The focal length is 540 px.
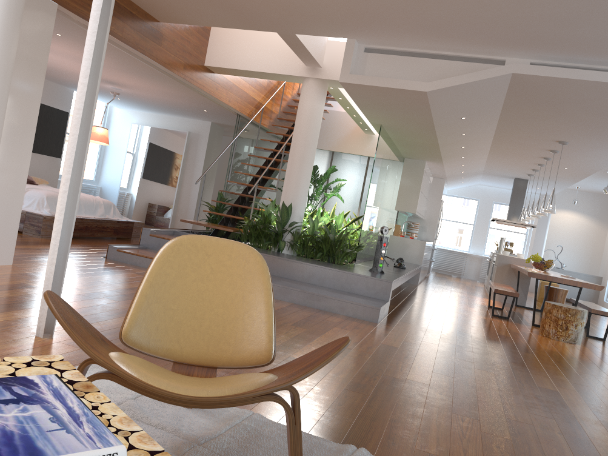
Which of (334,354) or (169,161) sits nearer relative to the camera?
(334,354)

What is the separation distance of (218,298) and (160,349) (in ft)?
0.95

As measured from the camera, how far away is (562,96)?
5348 millimetres

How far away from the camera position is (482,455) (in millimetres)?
2365

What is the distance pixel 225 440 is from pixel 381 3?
367 centimetres

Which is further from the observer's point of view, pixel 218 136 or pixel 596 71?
pixel 218 136

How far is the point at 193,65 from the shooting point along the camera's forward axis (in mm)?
6825

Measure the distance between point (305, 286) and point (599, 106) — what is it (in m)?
3.52

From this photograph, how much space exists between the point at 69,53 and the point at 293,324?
4.79 m

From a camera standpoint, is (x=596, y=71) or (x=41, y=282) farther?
(x=596, y=71)

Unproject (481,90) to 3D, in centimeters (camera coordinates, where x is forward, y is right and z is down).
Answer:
(538, 178, -138)

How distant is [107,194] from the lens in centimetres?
1123

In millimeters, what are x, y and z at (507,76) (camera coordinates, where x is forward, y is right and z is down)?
(5033, 1909, -1417)

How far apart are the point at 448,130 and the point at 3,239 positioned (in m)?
5.24

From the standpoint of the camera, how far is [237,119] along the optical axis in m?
8.66

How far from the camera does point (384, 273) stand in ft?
21.0

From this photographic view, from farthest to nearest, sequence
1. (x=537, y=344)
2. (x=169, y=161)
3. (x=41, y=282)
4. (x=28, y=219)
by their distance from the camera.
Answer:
(x=169, y=161), (x=28, y=219), (x=537, y=344), (x=41, y=282)

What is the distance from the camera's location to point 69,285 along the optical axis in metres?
4.23

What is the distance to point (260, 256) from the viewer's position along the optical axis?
2.17 meters

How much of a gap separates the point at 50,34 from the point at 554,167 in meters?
8.22

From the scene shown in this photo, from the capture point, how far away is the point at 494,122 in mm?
6914

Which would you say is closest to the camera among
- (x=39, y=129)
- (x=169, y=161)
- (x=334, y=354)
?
(x=334, y=354)

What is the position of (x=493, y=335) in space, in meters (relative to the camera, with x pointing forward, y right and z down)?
(5.75, 2.03, 1.14)
